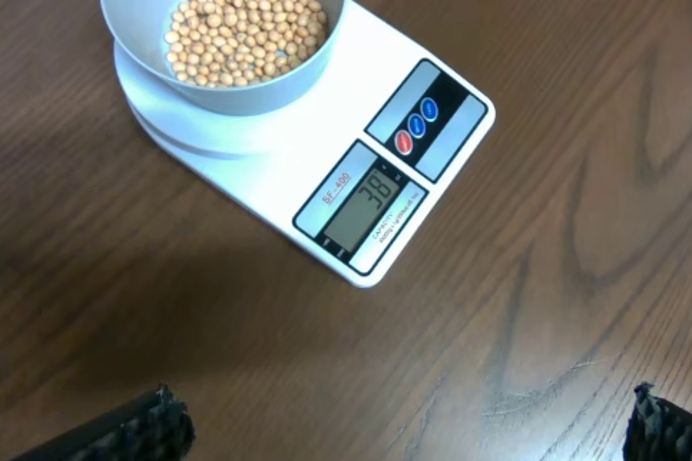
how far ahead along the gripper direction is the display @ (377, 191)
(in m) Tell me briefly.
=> Approx. 0.20 meters.
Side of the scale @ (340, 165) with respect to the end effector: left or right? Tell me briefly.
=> Left, that's it.
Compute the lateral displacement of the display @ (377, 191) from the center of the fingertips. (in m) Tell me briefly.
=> Something like 0.02 meters left.
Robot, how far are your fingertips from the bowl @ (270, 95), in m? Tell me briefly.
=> It's 0.20 meters.
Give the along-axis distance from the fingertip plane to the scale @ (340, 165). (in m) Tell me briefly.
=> The scale @ (340, 165): 0.21 meters.
